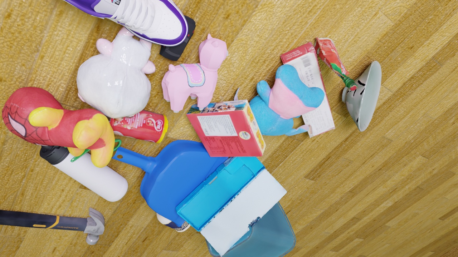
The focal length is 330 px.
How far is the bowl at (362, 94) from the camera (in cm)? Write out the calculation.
Edges: (378, 62), (358, 128)
Actual span: about 17.5 cm
Apparent span = sqrt((378 - 358)^2 + (128 - 62)^2) = 69 px
Depth = focal length * actual span / apparent span = 330 * 17.5 / 69 = 83.7 cm
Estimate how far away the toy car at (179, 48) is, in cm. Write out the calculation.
Edges: (191, 18), (165, 58)
Actual span: about 9.0 cm
Apparent span = sqrt((191 - 165)^2 + (58 - 18)^2) = 48 px
Depth = focal length * actual span / apparent span = 330 * 9.0 / 48 = 61.9 cm
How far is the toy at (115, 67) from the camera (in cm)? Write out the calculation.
Edges: (120, 29), (120, 119)
Actual span: about 16.8 cm
Apparent span = 119 - 29 = 90 px
Depth = focal length * actual span / apparent span = 330 * 16.8 / 90 = 61.6 cm
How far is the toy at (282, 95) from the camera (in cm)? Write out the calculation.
Edges: (250, 101), (322, 100)
Actual span: about 16.7 cm
Apparent span = sqrt((322 - 250)^2 + (101 - 100)^2) = 72 px
Depth = focal length * actual span / apparent span = 330 * 16.7 / 72 = 76.5 cm
